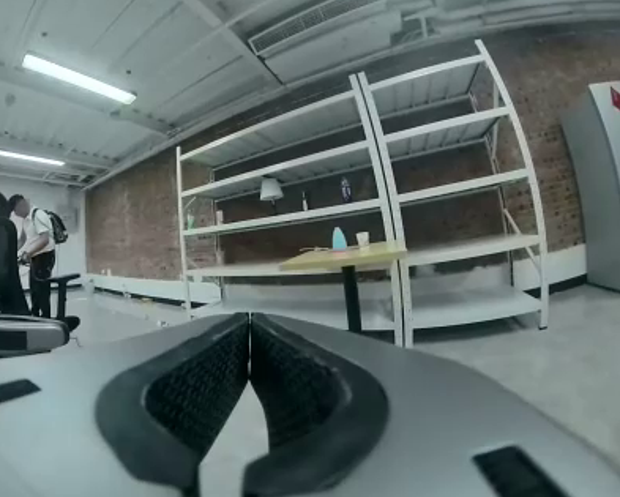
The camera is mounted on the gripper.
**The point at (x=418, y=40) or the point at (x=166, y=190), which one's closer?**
The point at (x=418, y=40)

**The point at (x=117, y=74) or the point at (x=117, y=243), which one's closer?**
The point at (x=117, y=74)

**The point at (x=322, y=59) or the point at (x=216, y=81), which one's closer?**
The point at (x=322, y=59)

